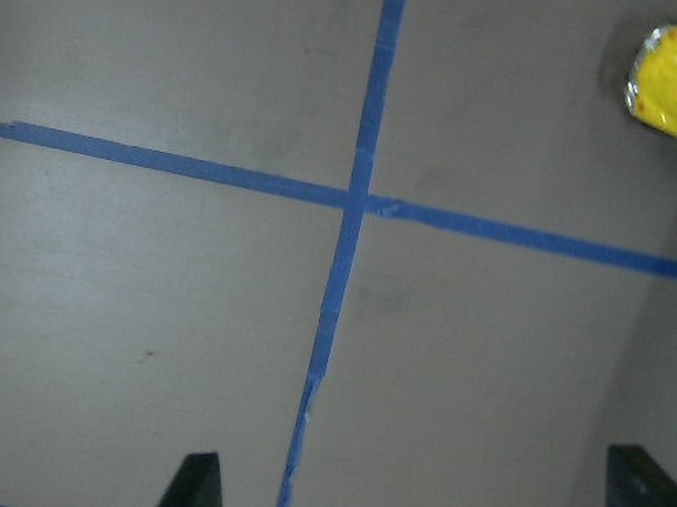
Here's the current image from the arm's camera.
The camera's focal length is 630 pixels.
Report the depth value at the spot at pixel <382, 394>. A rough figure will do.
36 cm

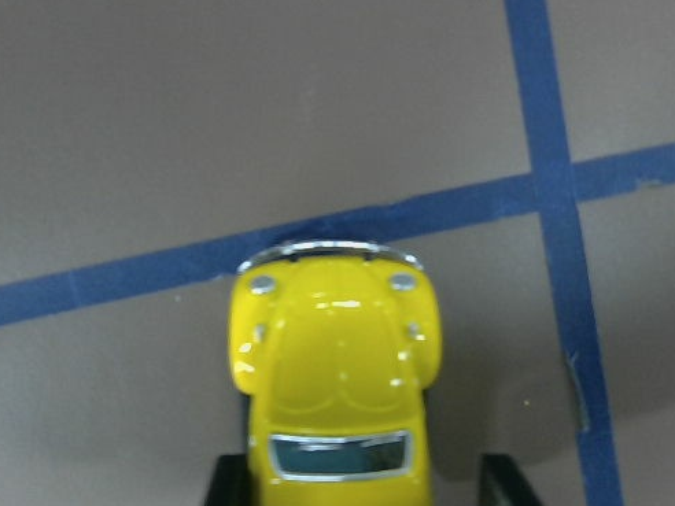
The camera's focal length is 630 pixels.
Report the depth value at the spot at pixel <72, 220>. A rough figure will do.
16 cm

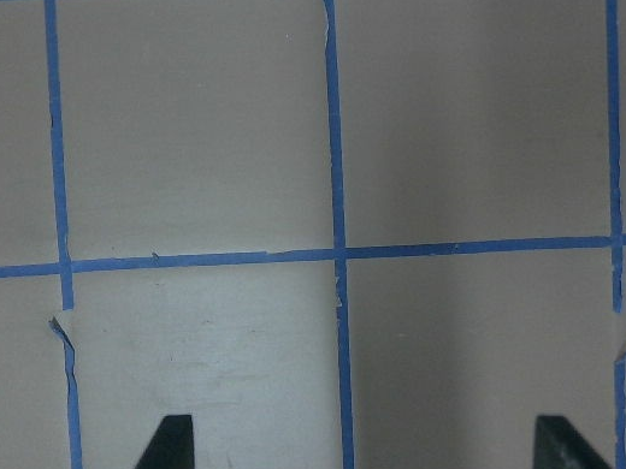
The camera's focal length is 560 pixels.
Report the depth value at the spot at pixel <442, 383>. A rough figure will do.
49 cm

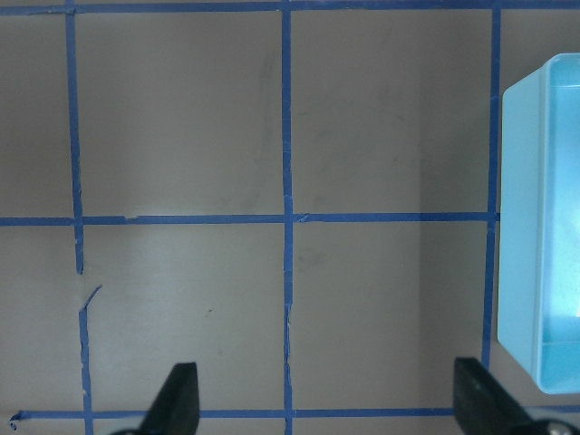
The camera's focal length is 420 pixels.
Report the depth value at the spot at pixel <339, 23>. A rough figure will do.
47 cm

